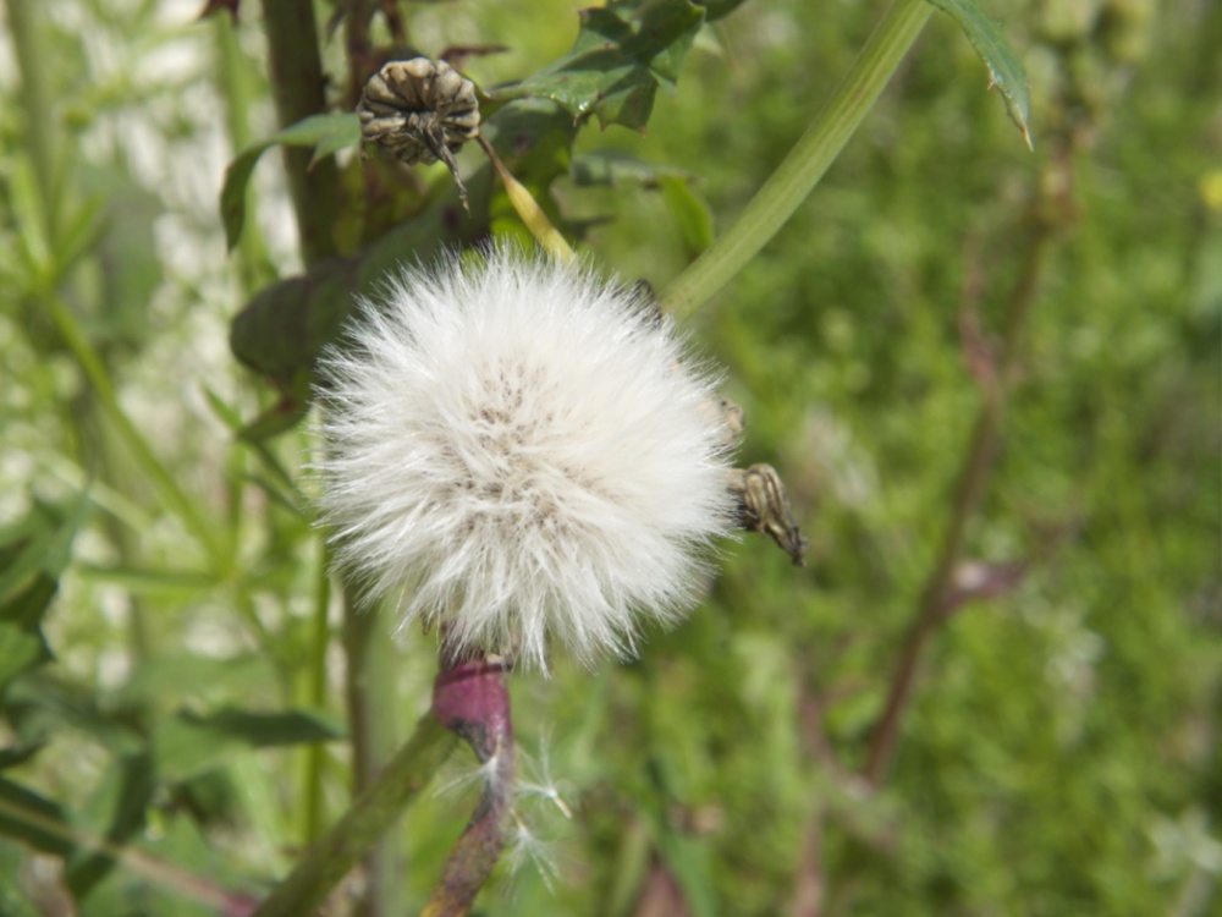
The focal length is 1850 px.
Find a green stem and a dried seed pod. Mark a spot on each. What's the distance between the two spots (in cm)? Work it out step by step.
Green stem: at (317, 697), depth: about 18.9 cm
Dried seed pod: at (419, 113), depth: about 12.0 cm
Difference in the image plane: about 5.0 cm
Depth difference = 18.9 - 12.0 = 6.9 cm
Distance = sqrt(difference in the image plane^2 + depth difference^2) = sqrt(5.0^2 + 6.9^2) = 8.5 cm
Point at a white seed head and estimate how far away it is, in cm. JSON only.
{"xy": [522, 456], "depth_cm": 12.5}
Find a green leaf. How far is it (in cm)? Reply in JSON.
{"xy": [231, 737], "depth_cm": 17.1}
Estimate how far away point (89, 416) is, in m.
0.244
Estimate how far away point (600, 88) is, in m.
0.128
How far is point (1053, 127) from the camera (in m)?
0.242
